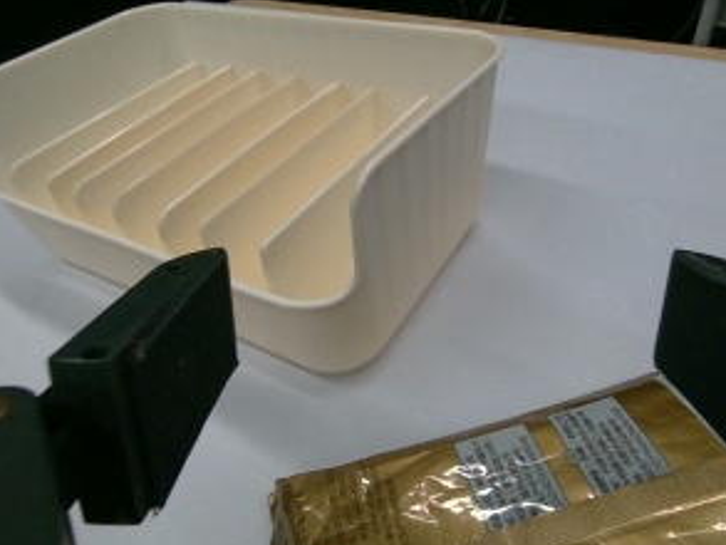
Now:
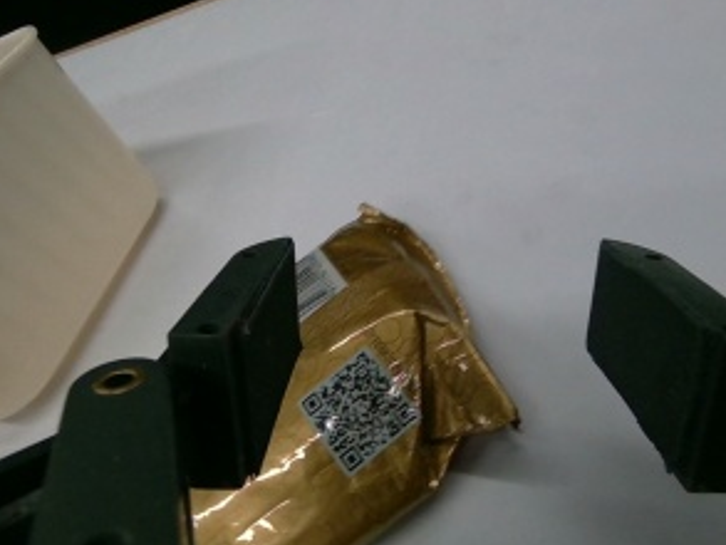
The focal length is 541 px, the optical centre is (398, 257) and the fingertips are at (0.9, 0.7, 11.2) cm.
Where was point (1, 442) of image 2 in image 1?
[315, 393]
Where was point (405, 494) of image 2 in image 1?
out of view
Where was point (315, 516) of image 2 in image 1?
out of view
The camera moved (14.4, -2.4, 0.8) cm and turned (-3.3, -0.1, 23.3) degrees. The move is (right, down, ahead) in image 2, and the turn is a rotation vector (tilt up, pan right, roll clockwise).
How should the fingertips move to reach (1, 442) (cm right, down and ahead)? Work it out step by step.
Same point in image 1: (315, 393)
Lens distortion: small
With the camera's turn undone = (315, 393) rotated by (3.3, 0.1, -23.3) degrees = (371, 382)
Disparity in x = 371 - 1 = 370 px
Pixels from centre = 371 - 398 = -27 px
Depth = (focal length * move right - pixels from centre * move ahead) / disparity = (541 * 14.4 - (-27) * 0.8) / 370 = (7790.4 - (-21.6)) / 370 = 7812 / 370 = 21.1 cm
Right of the camera ≈ -15.7 cm
Down from the camera ≈ 7.3 cm
Offset = (right, down, depth) - fingertips = (-15.7, 7.3, 21.1) - (0.9, 0.7, 11.2) = (-16.6, 6.6, 9.9) cm
Would closing now pinch that exact spot? no
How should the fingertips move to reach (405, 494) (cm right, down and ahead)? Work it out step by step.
Same point in image 1: out of view, so can't triangulate
Estimated depth ≈ 12.9 cm
Right of the camera = (x - centre x) * depth / focal length = (405 - 398) * 12.9 / 541 = 0.2 cm
Down from the camera = (y - centre y) * depth / focal length = (494 - 257) * 12.9 / 541 = 5.7 cm
Offset = (right, down, depth) - fingertips = (0.2, 5.7, 12.9) - (0.9, 0.7, 11.2) = (-0.7, 5.0, 1.7) cm
Would closing now pinch that exact spot? no
